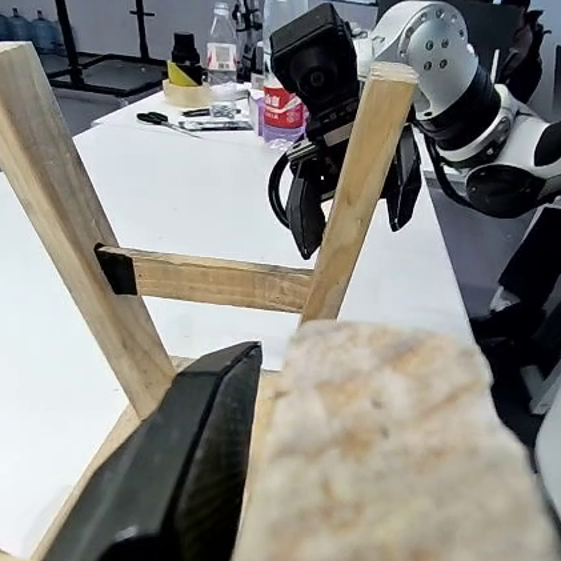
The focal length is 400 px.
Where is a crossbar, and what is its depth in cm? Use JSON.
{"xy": [215, 280], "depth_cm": 20.1}
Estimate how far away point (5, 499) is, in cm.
25.2
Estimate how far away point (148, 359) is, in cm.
25.1
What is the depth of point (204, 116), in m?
0.956
